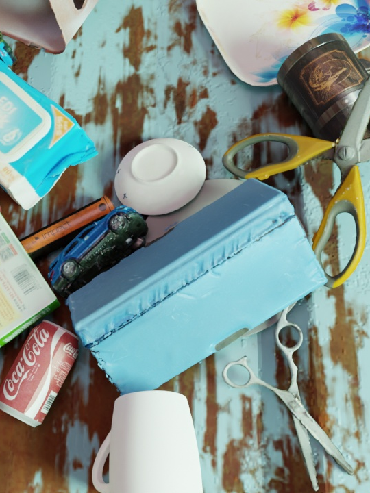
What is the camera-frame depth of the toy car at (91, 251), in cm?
66.1
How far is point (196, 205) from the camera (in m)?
0.650
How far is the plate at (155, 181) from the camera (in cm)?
69.4
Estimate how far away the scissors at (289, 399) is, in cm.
58.4
